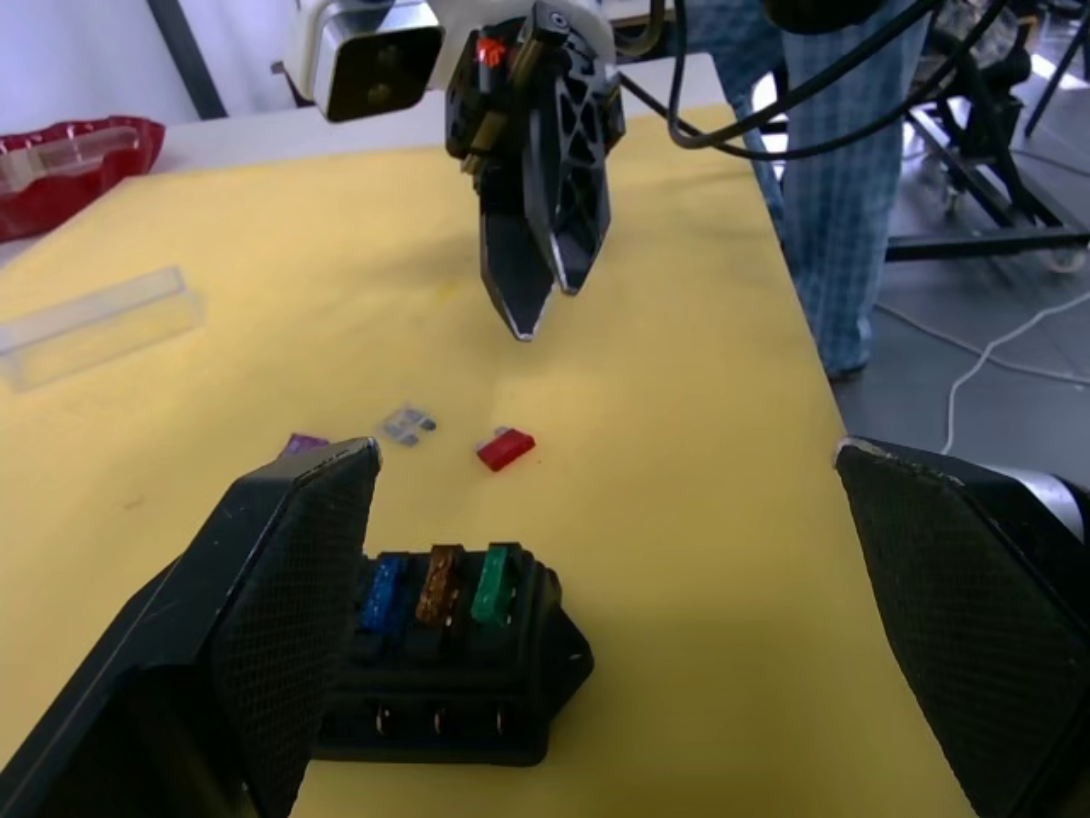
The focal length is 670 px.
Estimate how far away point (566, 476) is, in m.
0.236
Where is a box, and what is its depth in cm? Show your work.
Location: (450, 658)
Edge pixels: (452, 762), (458, 546)
Apparent size = sqrt((458 - 452)^2 + (762 - 546)^2) = 216 px
Real size ≈ 5.1 cm
Distance = focal length * real size / apparent size = 670 * 5.1 / 216 = 15.8 cm
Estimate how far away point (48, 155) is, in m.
0.604
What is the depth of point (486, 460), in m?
0.245
